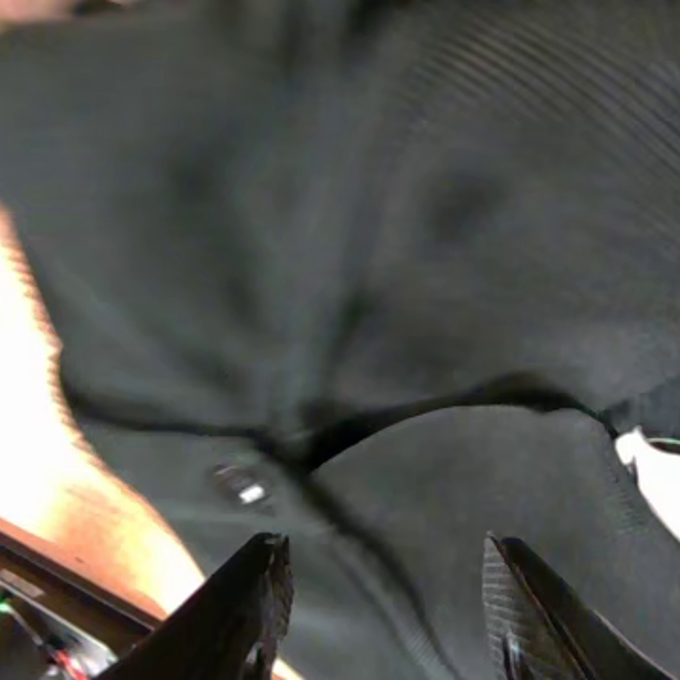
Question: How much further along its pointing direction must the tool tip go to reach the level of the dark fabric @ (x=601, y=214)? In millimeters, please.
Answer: 47 mm.

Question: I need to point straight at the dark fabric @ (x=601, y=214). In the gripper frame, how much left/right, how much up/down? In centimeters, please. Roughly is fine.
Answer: Right by 4 cm and up by 4 cm.

